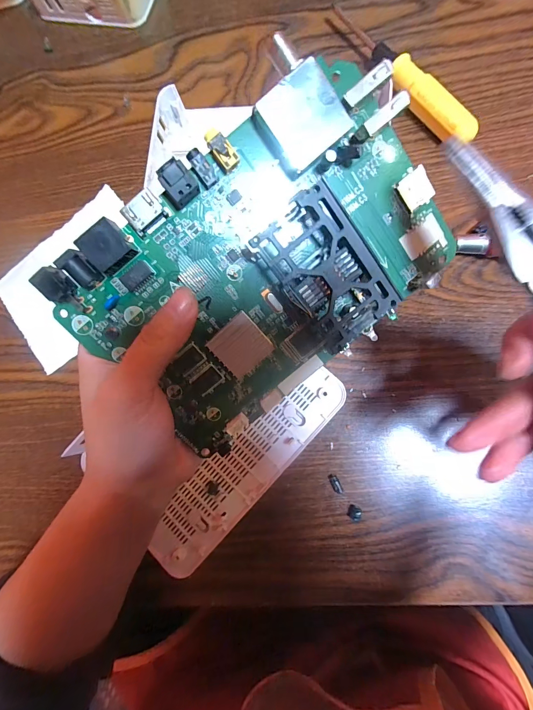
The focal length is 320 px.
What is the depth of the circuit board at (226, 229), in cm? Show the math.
Edge pixels: (95, 357), (392, 64)
Physical size across the line of sight ≈ 18.3 cm
Apparent size = √((392 − 95)² + (357 − 64)²) = 417 px
Depth = focal length × physical size / apparent size = 320 × 18.3 / 417 = 14.0 cm
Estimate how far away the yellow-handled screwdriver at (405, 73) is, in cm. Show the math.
Edge pixels: (333, 5), (470, 142)
Physical size across the line of sight ≈ 14.7 cm
Apparent size = √((470 − 333)² + (142 − 5)²) = 194 px
Depth = focal length × physical size / apparent size = 320 × 14.7 / 194 = 24.2 cm
